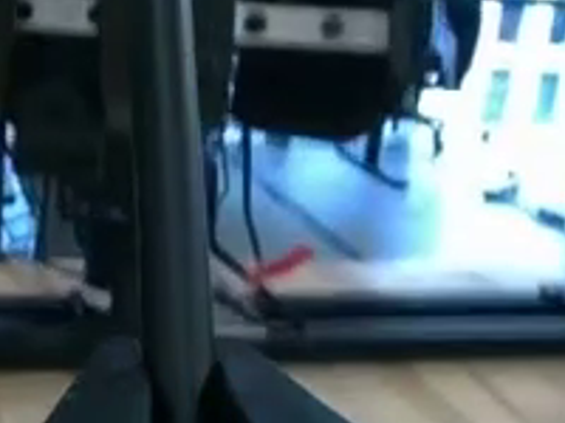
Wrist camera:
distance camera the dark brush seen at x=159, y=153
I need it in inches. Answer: Approximately 3.9 inches
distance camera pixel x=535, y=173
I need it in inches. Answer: Approximately 179.3 inches
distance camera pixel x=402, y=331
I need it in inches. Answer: Approximately 24.0 inches
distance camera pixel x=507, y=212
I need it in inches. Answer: Approximately 166.5 inches
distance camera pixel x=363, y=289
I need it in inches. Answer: Approximately 26.6 inches
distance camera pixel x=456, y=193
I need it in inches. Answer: Approximately 175.7 inches
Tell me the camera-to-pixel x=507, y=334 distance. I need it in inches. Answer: Approximately 25.0 inches
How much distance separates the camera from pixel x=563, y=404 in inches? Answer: Approximately 22.8 inches
